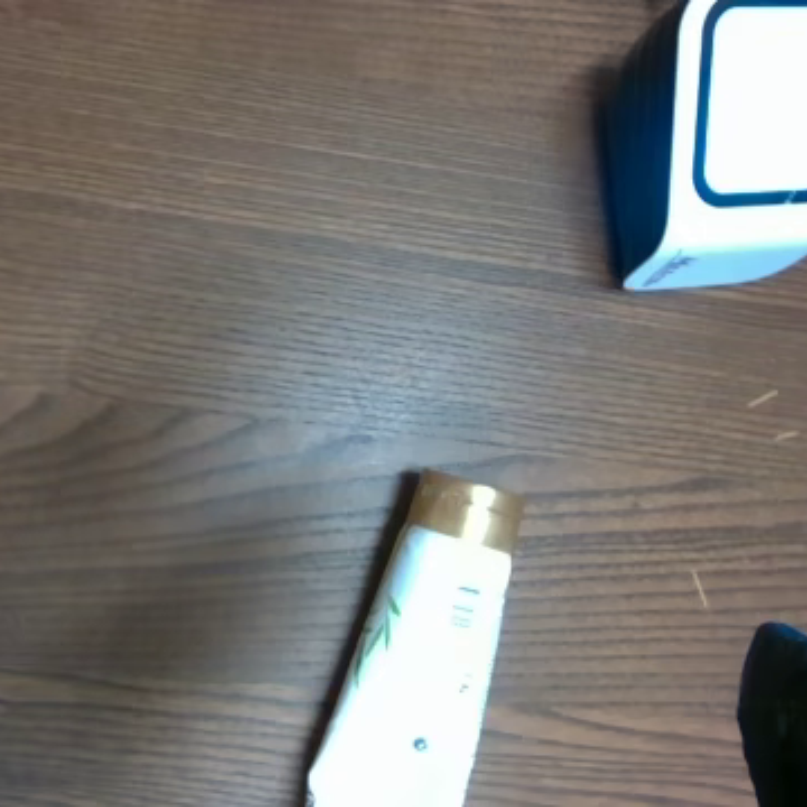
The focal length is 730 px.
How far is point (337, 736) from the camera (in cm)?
30.7
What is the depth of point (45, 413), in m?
0.326
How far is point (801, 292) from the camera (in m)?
0.391
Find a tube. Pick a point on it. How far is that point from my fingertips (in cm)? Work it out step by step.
Where the fingertips would meet: at (344, 664), depth ≈ 9.5 cm
Tube: at (395, 761), depth ≈ 29.9 cm
Ahead = object depth − fingertip depth = 29.9 − 9.5 = 20.4 cm
Right of the fingertips ≈ 1.9 cm
Down from the fingertips ≈ 11.2 cm
Straight-line distance = √(ahead² + right² + down²) = √(20.4² + 1.9² + 11.2²) = 23.3 cm
